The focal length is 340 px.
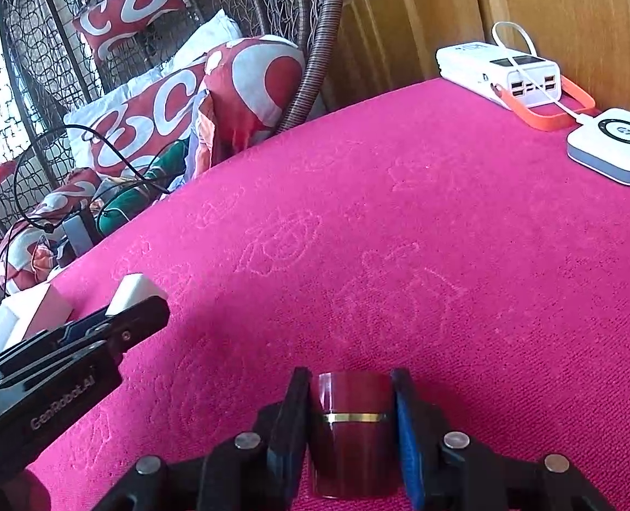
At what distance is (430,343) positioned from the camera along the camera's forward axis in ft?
0.418

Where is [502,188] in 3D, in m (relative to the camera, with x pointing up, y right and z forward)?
(0.043, 0.109, 0.175)

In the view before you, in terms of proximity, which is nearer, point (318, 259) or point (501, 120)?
point (318, 259)

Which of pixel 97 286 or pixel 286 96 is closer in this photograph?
pixel 97 286

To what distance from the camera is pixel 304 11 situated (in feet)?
1.556

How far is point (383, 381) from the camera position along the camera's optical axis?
98 mm

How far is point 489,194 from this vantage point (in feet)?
0.576

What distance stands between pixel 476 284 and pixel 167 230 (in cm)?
28.1

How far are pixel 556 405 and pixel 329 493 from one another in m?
0.084

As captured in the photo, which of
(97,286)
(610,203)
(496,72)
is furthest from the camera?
(97,286)

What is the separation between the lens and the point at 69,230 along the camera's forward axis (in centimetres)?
40.2

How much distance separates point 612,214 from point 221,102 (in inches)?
14.44

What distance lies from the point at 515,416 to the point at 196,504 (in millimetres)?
105

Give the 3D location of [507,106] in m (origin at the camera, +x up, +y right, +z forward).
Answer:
(0.135, 0.162, 0.239)

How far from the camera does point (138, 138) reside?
0.692m

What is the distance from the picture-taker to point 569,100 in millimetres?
217

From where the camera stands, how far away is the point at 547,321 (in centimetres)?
11.0

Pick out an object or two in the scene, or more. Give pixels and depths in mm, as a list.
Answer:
- pink embossed cloth (464,275): 144 mm
- dark red cup-like cap (353,433): 87 mm
- white power bank (497,70): 229 mm
